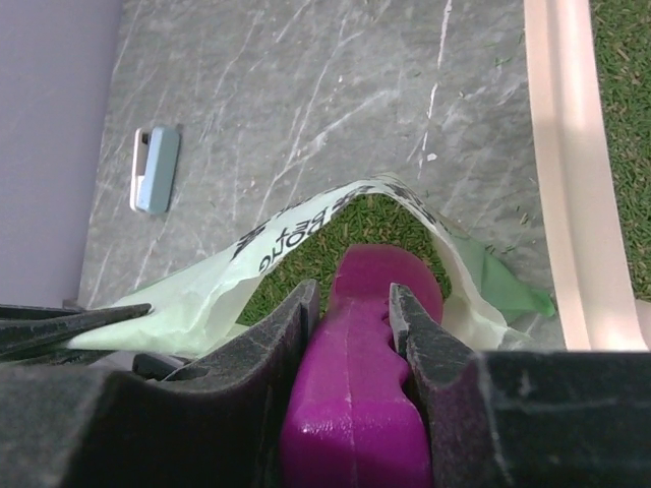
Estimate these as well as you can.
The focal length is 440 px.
Relative to the camera, the spot at (x=606, y=204) sits at a depth of 18.7cm.
The distance between the lens and the spot at (x=27, y=241) is 63.3cm.
When the spot at (x=2, y=109) and the spot at (x=296, y=460) are compared by distance to the camera, the closer is the spot at (x=296, y=460).
